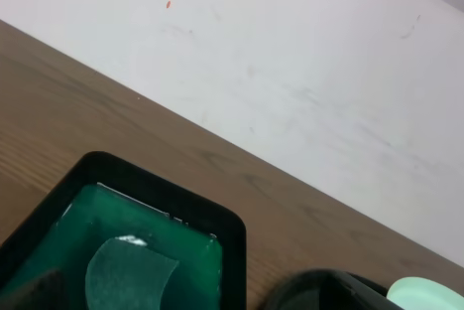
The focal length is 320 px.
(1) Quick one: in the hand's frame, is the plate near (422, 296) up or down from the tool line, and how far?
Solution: Should be 9.8 inches down.
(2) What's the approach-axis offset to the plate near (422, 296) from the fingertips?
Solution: It's 8.8 inches.
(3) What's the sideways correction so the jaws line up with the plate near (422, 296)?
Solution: About 11.5 inches right.
